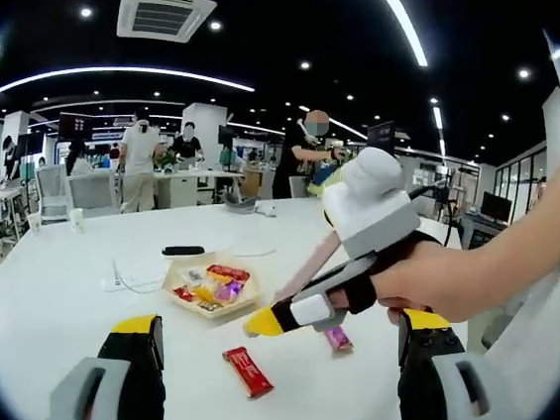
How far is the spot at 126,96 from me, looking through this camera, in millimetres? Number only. 3702
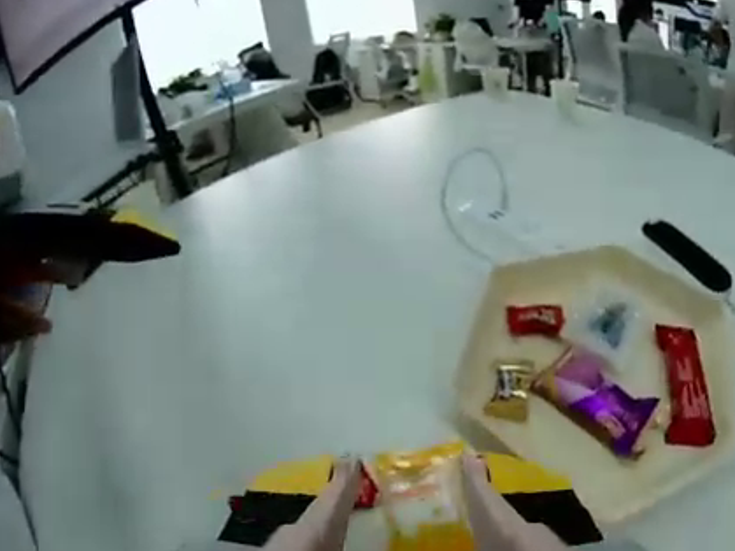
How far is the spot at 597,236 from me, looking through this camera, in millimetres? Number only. 326
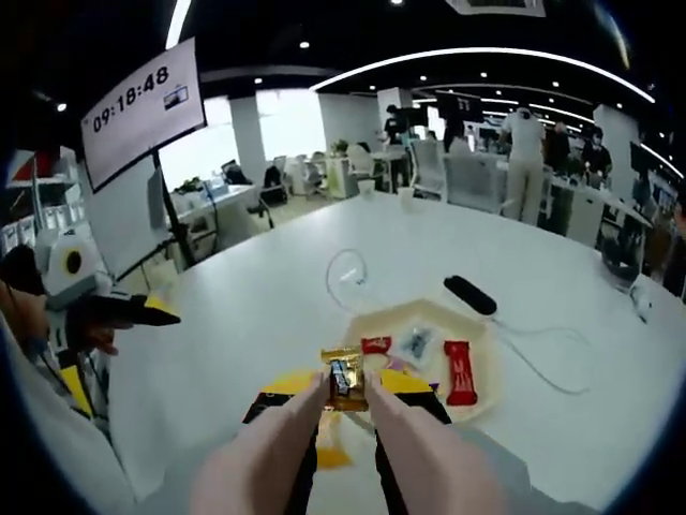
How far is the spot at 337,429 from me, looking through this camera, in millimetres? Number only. 204
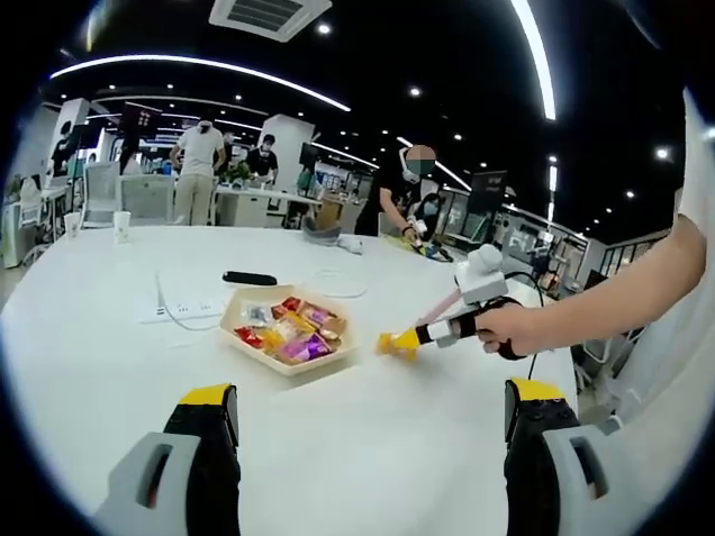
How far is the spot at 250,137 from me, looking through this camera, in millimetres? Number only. 5162
